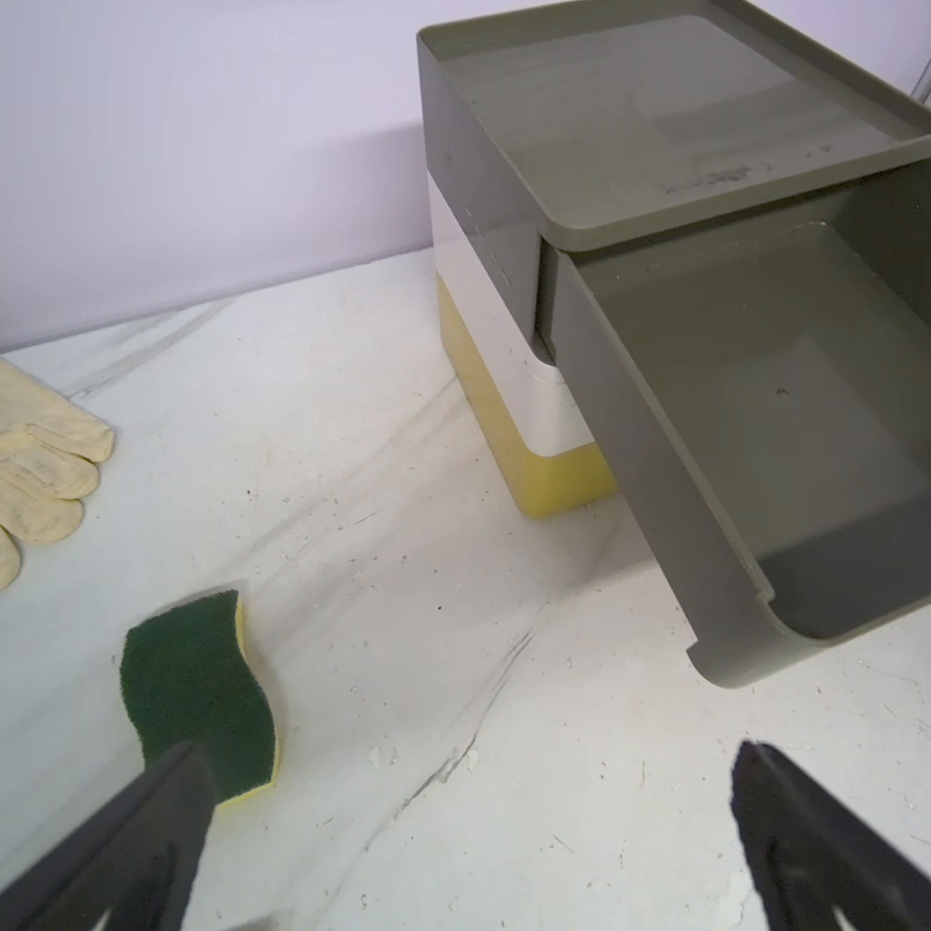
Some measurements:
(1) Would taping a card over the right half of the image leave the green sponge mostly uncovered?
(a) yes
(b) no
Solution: a
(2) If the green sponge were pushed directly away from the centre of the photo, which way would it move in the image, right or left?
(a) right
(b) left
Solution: b
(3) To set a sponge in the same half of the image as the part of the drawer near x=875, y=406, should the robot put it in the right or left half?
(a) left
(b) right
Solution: b
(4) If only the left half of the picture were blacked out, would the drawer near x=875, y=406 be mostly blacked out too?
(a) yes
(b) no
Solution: b
